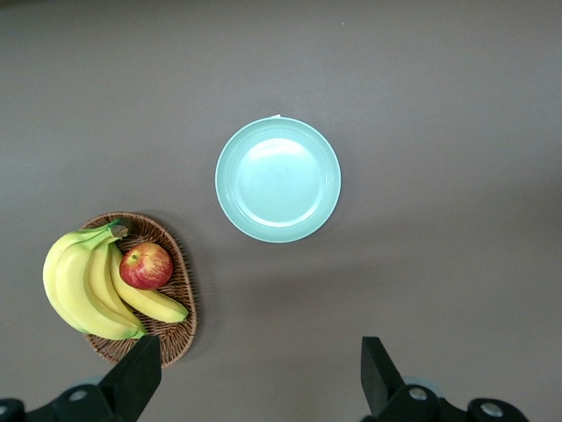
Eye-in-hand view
Looking at the wrist feed, should the fingers be moved up or down to point at the plate located at (277,176)?
Up

What's the z-distance of the plate located at (277,176) from the camera? Round it.
About 55 centimetres

How far is the red-yellow apple located at (147,267) from the end of the gripper fingers? Round it.
About 41 centimetres

